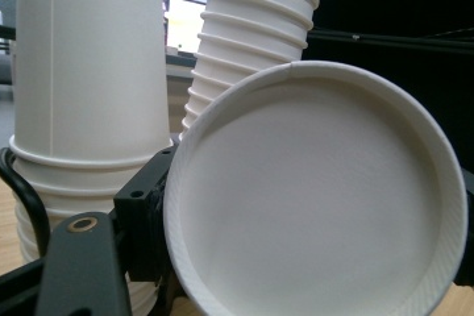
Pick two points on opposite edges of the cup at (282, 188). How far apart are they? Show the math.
Physical span ≈ 7.5 cm
Edge pixels: (166, 188), (464, 188)
Span in pixels = 464 − 166 = 298 px
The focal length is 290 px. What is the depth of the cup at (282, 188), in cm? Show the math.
Distance = focal length × physical span ÷ span in pixels = 290 × 7.5 ÷ 298 = 7.3 cm
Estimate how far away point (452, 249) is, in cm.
7.1
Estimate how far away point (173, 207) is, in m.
0.073
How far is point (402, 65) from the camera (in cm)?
101.5
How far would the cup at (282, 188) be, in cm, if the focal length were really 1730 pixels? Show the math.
Distance = focal length × physical span ÷ span in pixels = 1730 × 7.5 ÷ 298 = 43.5 cm
